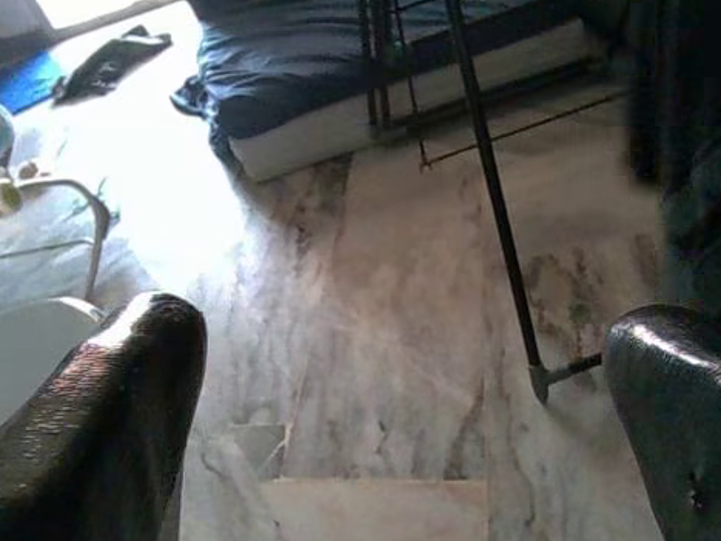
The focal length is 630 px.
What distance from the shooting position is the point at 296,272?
1249 millimetres

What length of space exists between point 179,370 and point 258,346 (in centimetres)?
105.3

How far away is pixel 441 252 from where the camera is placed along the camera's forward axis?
3.951 feet

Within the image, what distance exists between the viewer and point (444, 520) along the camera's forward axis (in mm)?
828

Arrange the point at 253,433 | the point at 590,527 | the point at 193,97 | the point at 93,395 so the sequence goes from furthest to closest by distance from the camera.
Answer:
1. the point at 193,97
2. the point at 253,433
3. the point at 590,527
4. the point at 93,395

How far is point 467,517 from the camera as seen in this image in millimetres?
825

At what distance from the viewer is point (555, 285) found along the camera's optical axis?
1082 mm

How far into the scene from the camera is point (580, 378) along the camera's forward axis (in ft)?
3.086

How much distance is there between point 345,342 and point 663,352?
1014mm

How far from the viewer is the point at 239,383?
1.071 metres

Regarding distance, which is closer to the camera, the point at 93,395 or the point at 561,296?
the point at 93,395

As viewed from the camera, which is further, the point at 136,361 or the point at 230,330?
the point at 230,330

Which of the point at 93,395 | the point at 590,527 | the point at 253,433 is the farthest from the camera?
the point at 253,433

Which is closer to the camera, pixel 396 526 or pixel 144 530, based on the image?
pixel 144 530

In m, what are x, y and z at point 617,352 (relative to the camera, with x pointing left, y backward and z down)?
(-0.039, -0.095, 0.013)

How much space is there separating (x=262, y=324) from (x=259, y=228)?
290 mm

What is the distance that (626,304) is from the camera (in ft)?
3.353

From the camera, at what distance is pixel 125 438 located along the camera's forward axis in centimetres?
6.9

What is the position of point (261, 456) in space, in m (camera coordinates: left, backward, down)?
(0.155, -0.955, 0.289)

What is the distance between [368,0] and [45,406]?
1.195 m

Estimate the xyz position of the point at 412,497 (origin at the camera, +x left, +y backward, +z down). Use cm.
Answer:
(-7.1, -86.1, 31.7)

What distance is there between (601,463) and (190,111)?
1.491 meters

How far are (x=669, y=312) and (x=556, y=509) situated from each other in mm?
813
